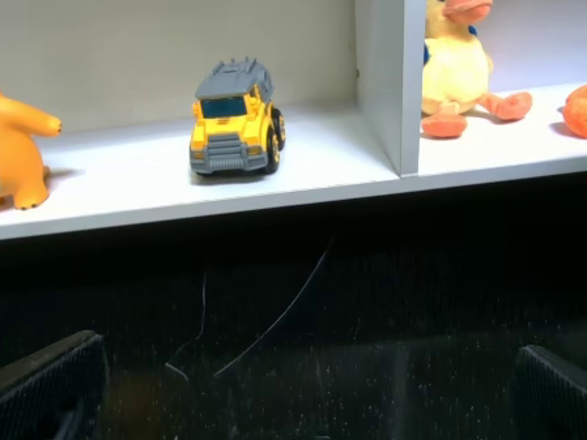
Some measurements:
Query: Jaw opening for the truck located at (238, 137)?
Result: around 0.07 m
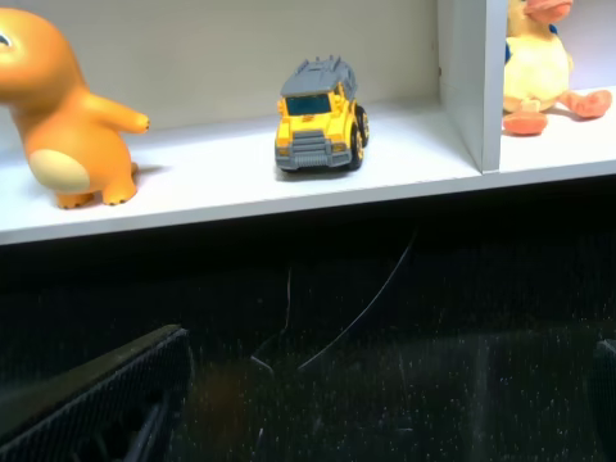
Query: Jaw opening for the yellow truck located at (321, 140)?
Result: around 0.07 m
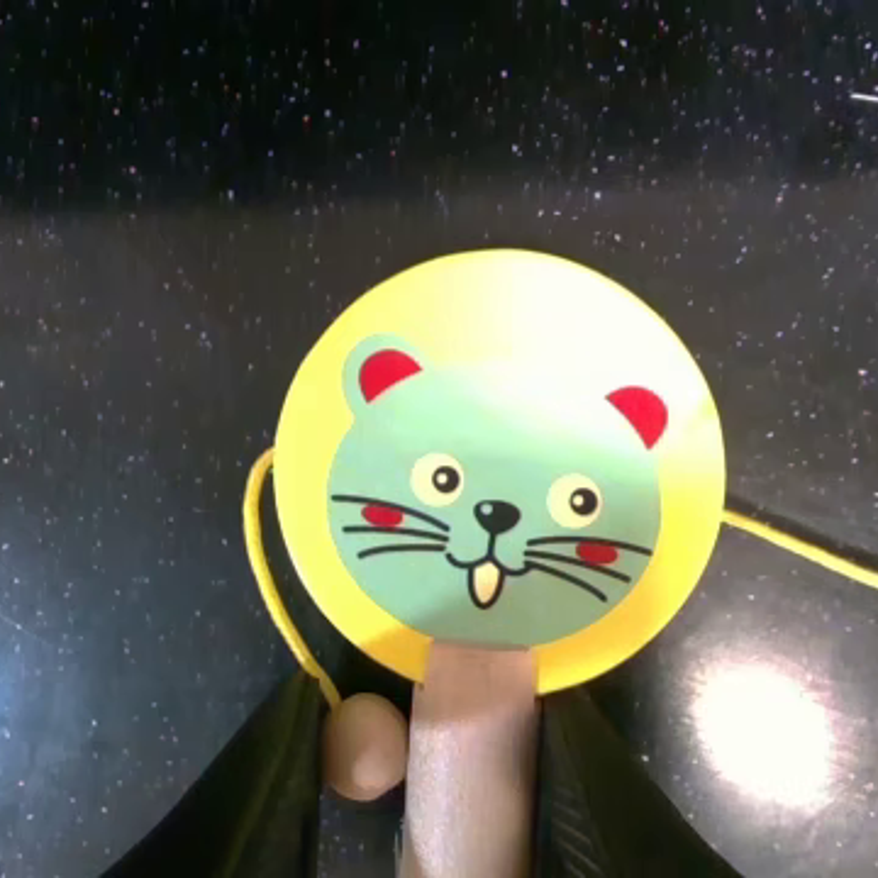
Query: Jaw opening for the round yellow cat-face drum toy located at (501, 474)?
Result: around 0.05 m
